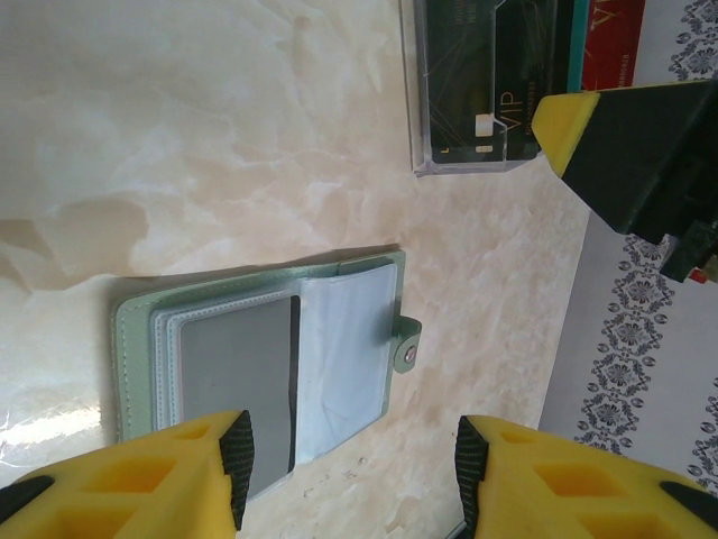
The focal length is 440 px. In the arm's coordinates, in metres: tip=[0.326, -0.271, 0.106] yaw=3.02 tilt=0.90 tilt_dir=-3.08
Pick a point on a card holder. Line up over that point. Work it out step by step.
Card holder: at (264, 383)
Spot straight below the gripper: (165, 332)
Error right in the image ≈ 0.036 m
Error up in the image ≈ -0.035 m
Image right, in the arm's axes = (cos(yaw), sin(yaw)) = (cos(3.02), sin(3.02)) = (-0.993, 0.121)
Image up, in the arm's axes = (-sin(yaw), cos(yaw)) = (-0.121, -0.993)
Move = error right × image right + error up × image up = 0.036 × (-0.993, 0.121) + (-0.035) × (-0.121, -0.993) = (-0.032, 0.039) m
New position = tip + move = (0.326, -0.271) + (-0.032, 0.039) = (0.294, -0.232) m
Distance to move = √((-0.032)² + 0.039²) = 0.050 m
Lined up before moving (within 0.02 m)? 0.050 ≥ 0.02, so no
